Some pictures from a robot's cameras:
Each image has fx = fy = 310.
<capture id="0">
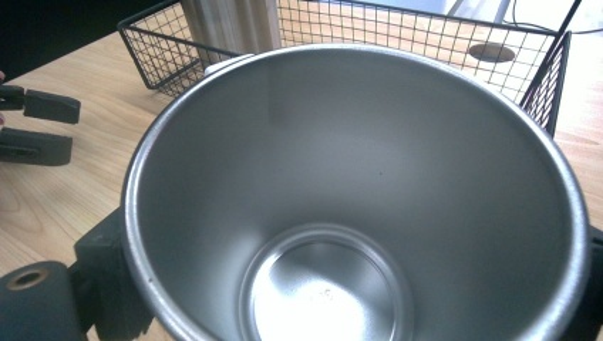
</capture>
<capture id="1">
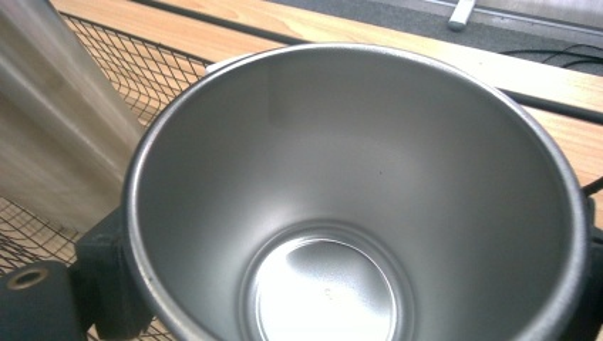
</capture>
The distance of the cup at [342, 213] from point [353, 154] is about 0.032 m.
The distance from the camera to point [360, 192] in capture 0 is 0.130 m.
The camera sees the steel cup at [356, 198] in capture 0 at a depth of 0.132 m.
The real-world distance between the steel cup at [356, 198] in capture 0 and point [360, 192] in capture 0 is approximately 0.004 m.
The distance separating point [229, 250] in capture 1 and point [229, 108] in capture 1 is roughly 0.053 m.
